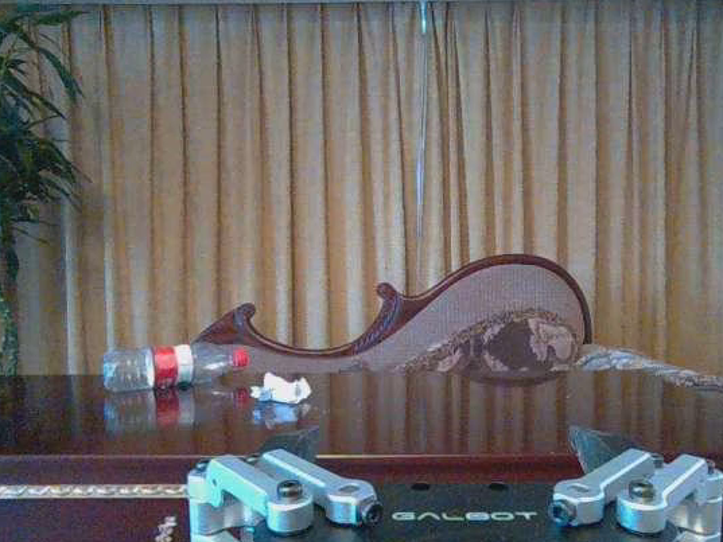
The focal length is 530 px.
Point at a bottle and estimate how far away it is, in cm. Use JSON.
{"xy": [164, 366], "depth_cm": 78.2}
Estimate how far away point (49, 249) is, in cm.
259.0
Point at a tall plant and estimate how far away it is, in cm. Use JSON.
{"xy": [37, 176], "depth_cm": 213.2}
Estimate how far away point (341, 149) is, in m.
2.59
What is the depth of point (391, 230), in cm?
258.2
